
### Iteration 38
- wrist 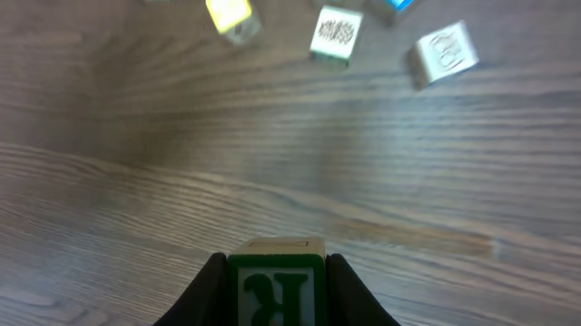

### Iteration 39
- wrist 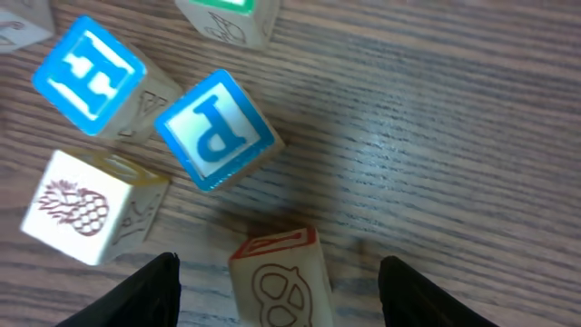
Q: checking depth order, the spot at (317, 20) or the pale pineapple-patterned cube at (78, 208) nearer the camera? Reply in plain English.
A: The pale pineapple-patterned cube at (78, 208), it seems.
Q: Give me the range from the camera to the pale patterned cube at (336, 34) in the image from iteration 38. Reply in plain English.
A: Depth: 20.7 cm.
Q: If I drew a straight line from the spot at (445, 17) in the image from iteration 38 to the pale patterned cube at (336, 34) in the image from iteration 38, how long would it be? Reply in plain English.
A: 8.6 cm
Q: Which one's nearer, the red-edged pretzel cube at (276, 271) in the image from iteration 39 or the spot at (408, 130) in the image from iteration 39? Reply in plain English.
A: The red-edged pretzel cube at (276, 271) in the image from iteration 39 is nearer the lens.
